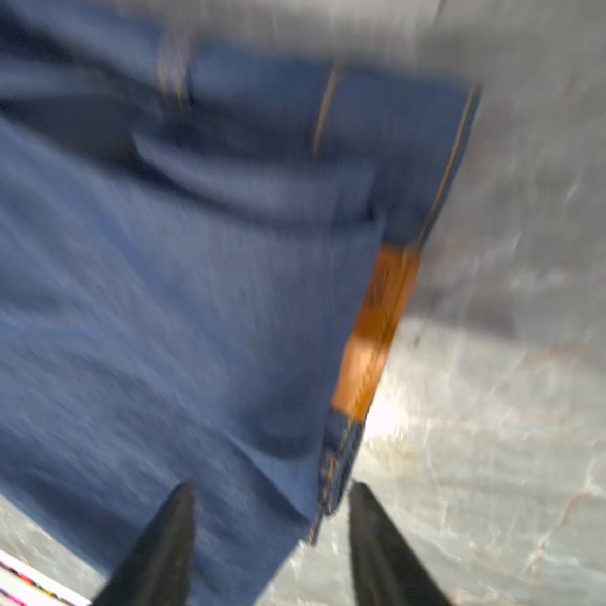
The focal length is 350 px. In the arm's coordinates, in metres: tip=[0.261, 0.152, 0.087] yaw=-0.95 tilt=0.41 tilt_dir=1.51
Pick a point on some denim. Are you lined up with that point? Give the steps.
Denim: pixel (98, 231)
Where the gripper would land: (314, 386)
Offset right in the image ≈ -0.058 m
Offset up in the image ≈ 0.066 m
Image right, in the arm's axes = (cos(yaw), sin(yaw)) = (cos(-0.95), sin(-0.95)) = (0.582, -0.813)
Image up, in the arm's axes = (-sin(yaw), cos(yaw)) = (0.813, 0.582)
Move = offset right × image right + offset up × image up = -0.058 × (0.582, -0.813) + 0.066 × (0.813, 0.582) = (0.020, 0.086) m
Target = tip + move = (0.261, 0.152) + (0.020, 0.086) = (0.281, 0.238) m
Length of the move = √(0.020² + 0.086²) = 0.088 m
Lined up (within 0.02 m)? 0.088 ≥ 0.02, so no
